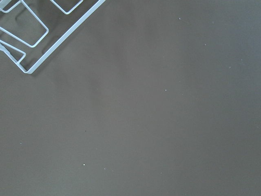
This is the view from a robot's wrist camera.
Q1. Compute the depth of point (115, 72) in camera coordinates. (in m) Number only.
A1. 0.347

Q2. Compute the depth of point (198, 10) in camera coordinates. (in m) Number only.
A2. 0.344

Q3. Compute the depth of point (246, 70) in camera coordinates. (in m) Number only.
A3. 0.340

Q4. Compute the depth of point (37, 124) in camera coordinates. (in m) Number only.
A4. 0.351

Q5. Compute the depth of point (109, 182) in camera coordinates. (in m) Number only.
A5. 0.345

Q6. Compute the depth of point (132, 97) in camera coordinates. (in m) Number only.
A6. 0.346

